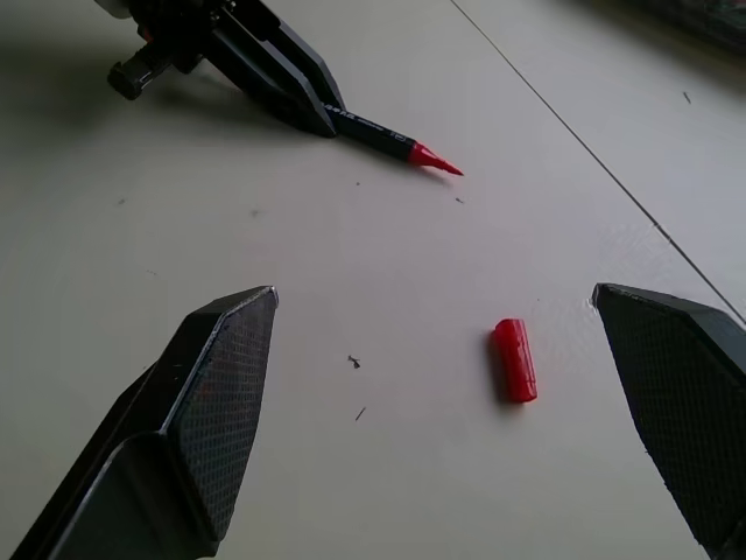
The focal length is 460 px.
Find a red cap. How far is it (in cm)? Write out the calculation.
Position in the image: (513, 361)
Edges: (506, 318), (523, 403)
Apparent size = √((523 - 506)² + (403 - 318)²) = 87 px
Actual size ≈ 3.4 cm
Depth = focal length · actual size / apparent size = 460 · 3.4 / 87 = 18.0 cm
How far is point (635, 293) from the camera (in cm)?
8.8
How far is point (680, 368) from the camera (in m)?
0.072
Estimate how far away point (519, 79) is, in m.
0.296
